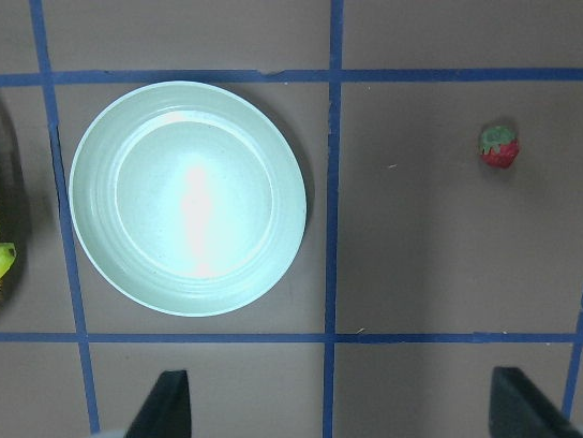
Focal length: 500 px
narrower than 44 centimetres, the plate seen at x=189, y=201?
yes

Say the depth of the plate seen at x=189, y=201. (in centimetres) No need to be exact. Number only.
44

